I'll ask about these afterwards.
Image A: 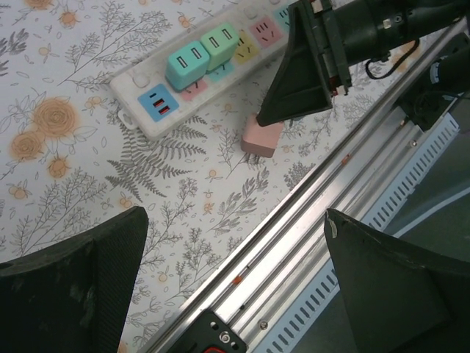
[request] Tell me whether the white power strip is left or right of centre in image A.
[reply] Left
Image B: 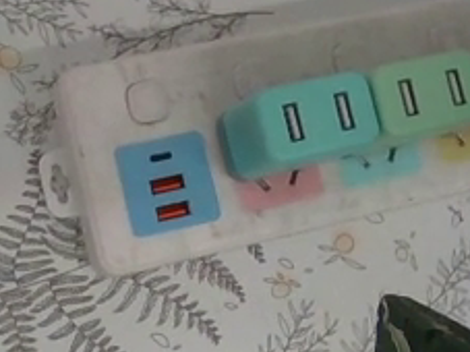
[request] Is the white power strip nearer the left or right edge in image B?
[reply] Left
